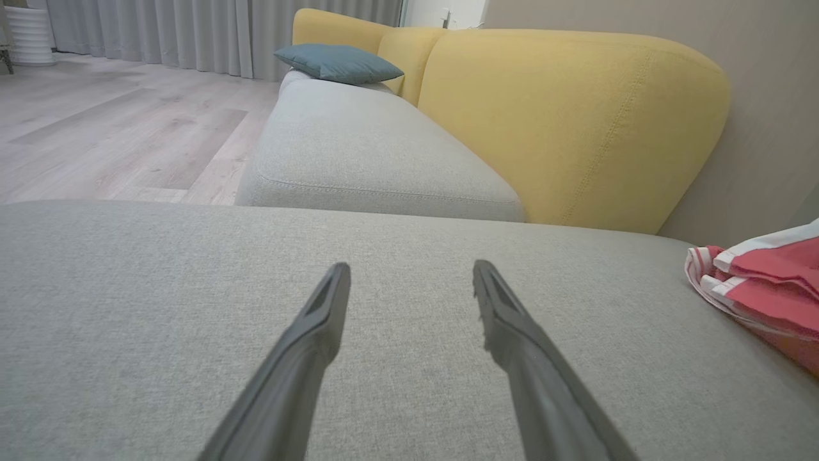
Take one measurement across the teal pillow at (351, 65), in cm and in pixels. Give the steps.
Actual span ≈ 65.8 cm
Endpoints: (275, 52), (403, 74)
Apparent span = √((403 - 275)² + (74 - 52)²) = 130 px
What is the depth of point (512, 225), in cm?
45.1
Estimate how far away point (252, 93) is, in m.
2.517
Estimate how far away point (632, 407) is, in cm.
20.2
